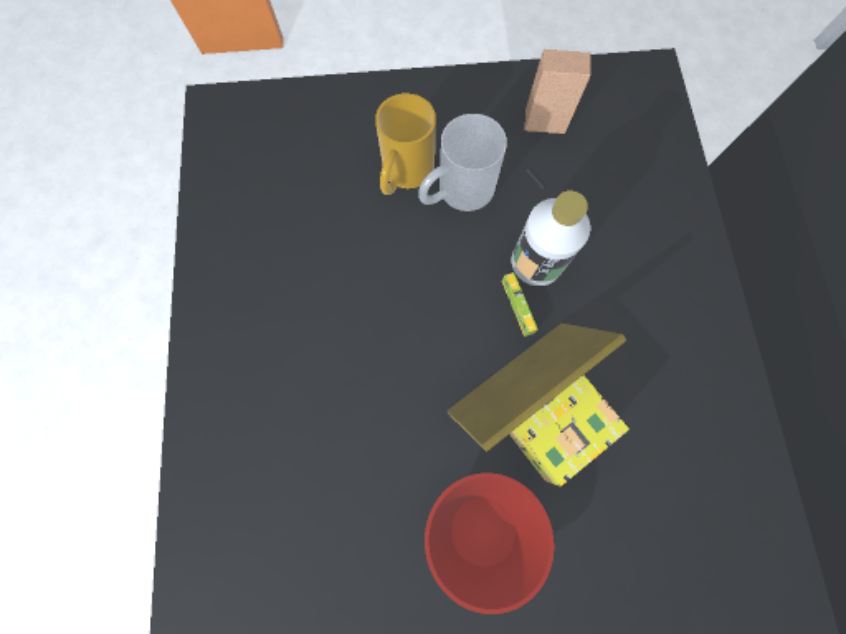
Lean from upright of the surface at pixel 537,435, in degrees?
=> 89
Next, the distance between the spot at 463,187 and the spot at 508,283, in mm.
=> 121
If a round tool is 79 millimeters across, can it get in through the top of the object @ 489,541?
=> yes
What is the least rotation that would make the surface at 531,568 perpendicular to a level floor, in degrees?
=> 26
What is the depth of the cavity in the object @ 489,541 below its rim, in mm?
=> 47
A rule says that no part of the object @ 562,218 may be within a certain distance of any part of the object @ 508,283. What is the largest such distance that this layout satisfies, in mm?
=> 8
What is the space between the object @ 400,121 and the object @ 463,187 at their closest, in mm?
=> 11
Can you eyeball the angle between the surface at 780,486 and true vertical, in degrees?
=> 90
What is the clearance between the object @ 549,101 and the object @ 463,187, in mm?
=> 77
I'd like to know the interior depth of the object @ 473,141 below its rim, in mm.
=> 87
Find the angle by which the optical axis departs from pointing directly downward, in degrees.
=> 15
